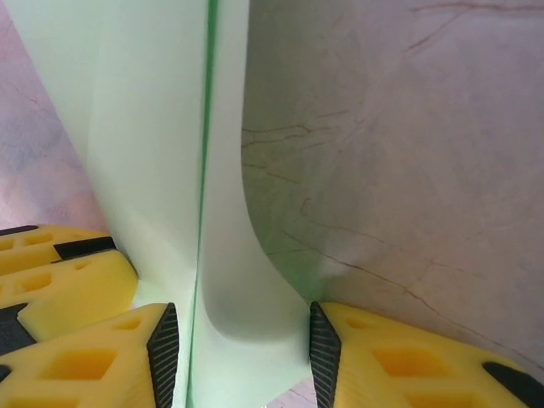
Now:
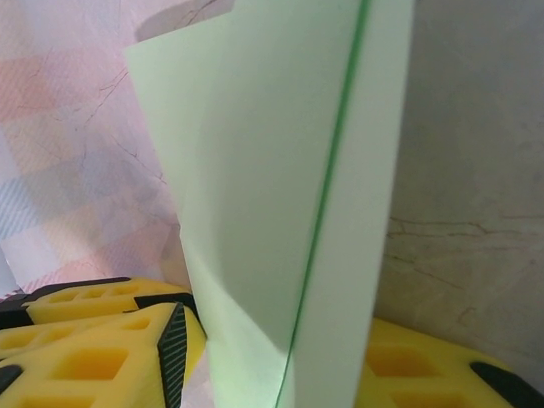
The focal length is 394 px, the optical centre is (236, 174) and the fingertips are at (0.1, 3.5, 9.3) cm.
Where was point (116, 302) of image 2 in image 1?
[33, 253]
